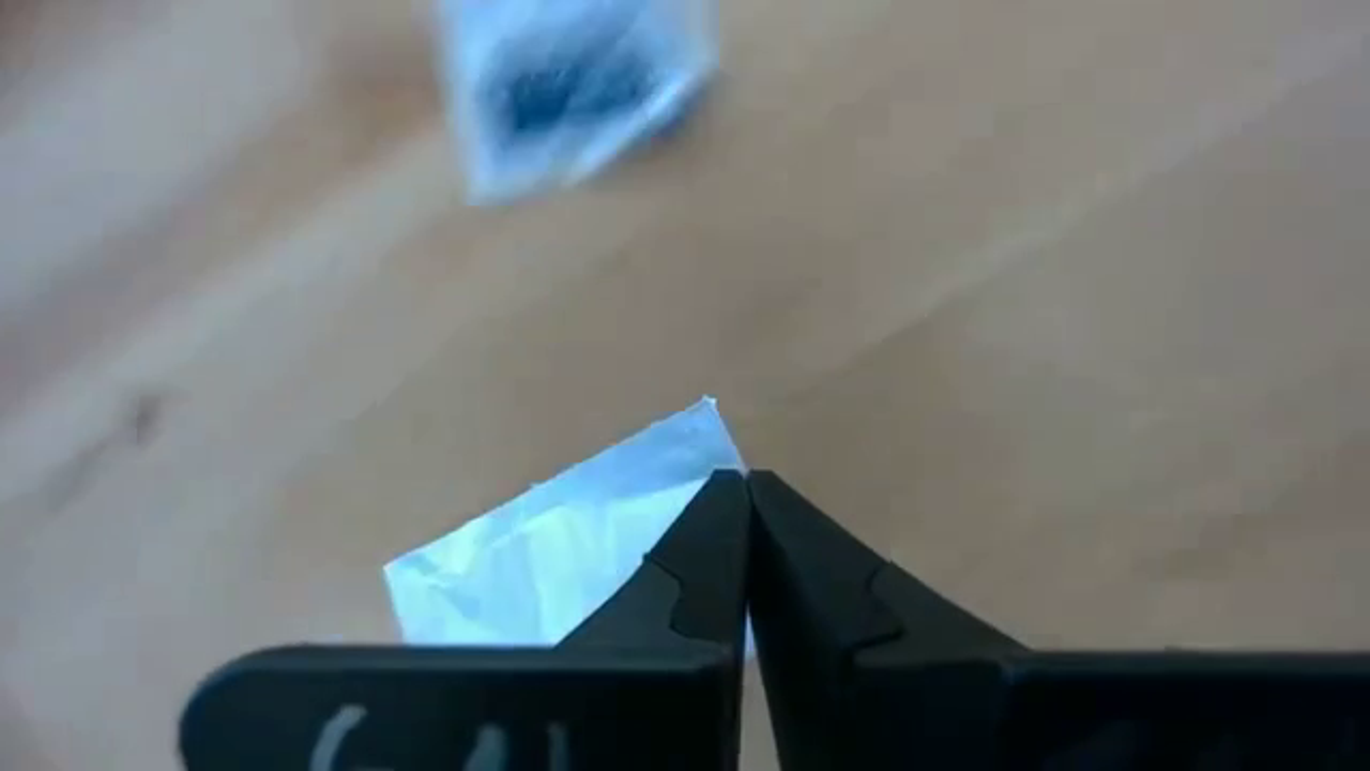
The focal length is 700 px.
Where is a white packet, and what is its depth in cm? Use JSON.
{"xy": [572, 73], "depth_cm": 14.0}
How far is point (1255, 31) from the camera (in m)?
0.13
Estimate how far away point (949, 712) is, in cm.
4.4
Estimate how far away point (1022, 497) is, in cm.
13.5
